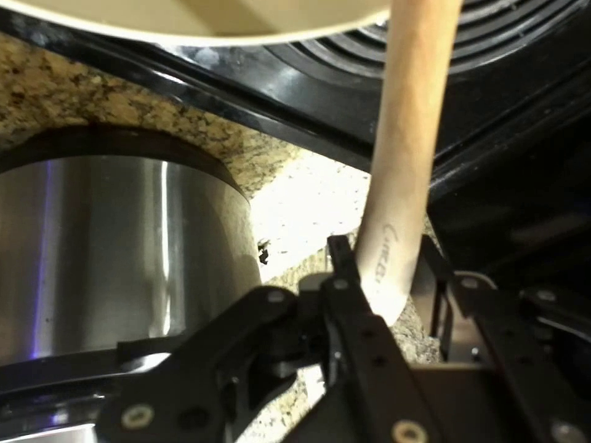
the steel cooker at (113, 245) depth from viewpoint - 28.7 centimetres
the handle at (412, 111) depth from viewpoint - 13.9 centimetres
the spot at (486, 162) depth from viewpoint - 34.5 centimetres
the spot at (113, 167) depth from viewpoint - 31.1 centimetres
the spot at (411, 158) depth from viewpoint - 14.3 centimetres
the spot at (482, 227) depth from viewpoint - 34.9 centimetres
